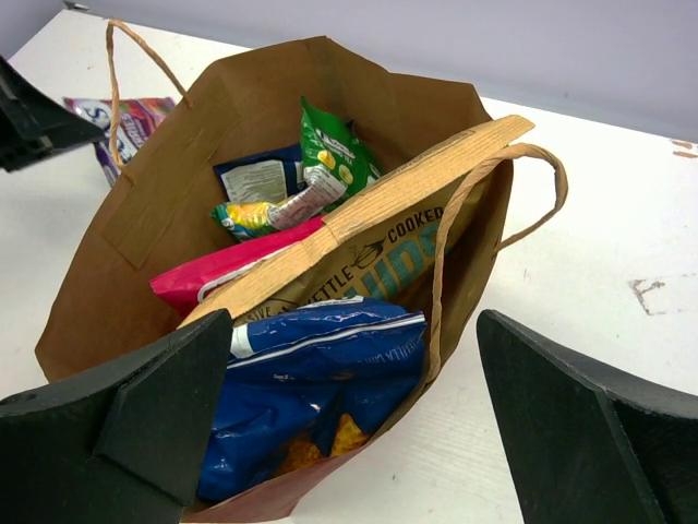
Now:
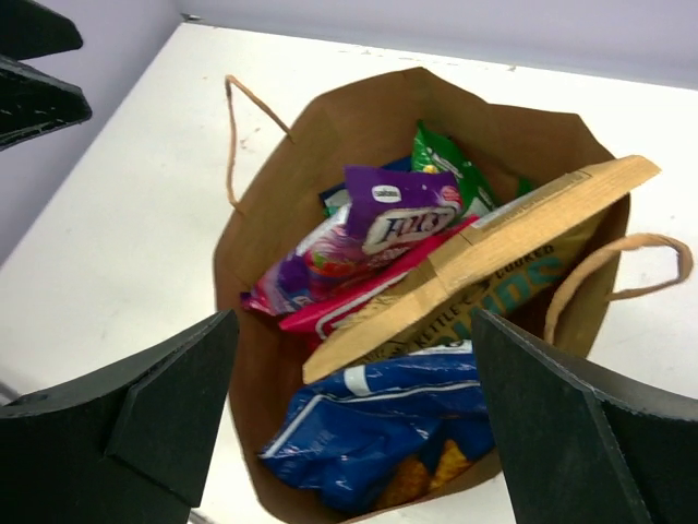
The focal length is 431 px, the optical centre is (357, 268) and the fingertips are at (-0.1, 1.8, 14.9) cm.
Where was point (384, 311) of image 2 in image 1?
[270, 264]
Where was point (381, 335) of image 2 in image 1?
[266, 289]
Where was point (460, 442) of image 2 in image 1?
[356, 415]
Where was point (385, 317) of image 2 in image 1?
[271, 269]
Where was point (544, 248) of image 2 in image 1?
[435, 210]
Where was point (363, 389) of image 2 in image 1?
[245, 349]
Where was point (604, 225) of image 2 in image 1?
[490, 196]
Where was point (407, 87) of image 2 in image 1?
[309, 61]
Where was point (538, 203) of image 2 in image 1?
[426, 156]
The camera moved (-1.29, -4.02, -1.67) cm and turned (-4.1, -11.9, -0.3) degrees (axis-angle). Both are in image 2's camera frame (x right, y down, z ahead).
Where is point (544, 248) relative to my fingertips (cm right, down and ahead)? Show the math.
In image 1: (435, 210)
Lens distortion: small
With the camera's turn undone = (435, 210) rotated by (4.1, 11.9, 0.3) degrees = (535, 174)
Disparity in y = 174 - 248 = -74 px
Pixels from centre = 174 - 268 = -94 px
Depth = (focal length * move down - pixels from centre * move ahead) / disparity = (431 * (-4.02) - (-94) * (-1.67)) / (-74) = (-1732.62 - 156.98) / (-74) = -1889.6 / (-74) = 25.5 cm
Right of the camera = (x - centre x) * depth / focal length = (544 - 357) * 25.5 / 431 = 11.1 cm
Down from the camera = (y - centre y) * depth / focal length = (248 - 268) * 25.5 / 431 = -1.2 cm
Offset = (right, down, depth) - fingertips = (11.1, -1.2, 25.5) - (-0.1, 1.8, 14.9) = (11.2, -3.0, 10.6) cm
Between the fingers? no
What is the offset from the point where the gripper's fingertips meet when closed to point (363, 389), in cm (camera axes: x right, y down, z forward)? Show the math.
In image 1: (245, 349)
Lens distortion: small
With the camera's turn undone = (245, 349) rotated by (4.1, 11.9, 0.3) degrees = (337, 315)
Disparity in y = 315 - 389 = -74 px
Pixels from centre = 315 - 268 = 47 px
Depth = (focal length * move down - pixels from centre * move ahead) / disparity = (431 * (-4.02) - 47 * (-1.67)) / (-74) = (-1732.62 - (-78.49)) / (-74) = -1654.13 / (-74) = 22.4 cm
Right of the camera = (x - centre x) * depth / focal length = (363 - 357) * 22.4 / 431 = 0.3 cm
Down from the camera = (y - centre y) * depth / focal length = (389 - 268) * 22.4 / 431 = 6.3 cm
Offset = (right, down, depth) - fingertips = (0.3, 6.3, 22.4) - (-0.1, 1.8, 14.9) = (0.4, 4.5, 7.5) cm
Between the fingers? no
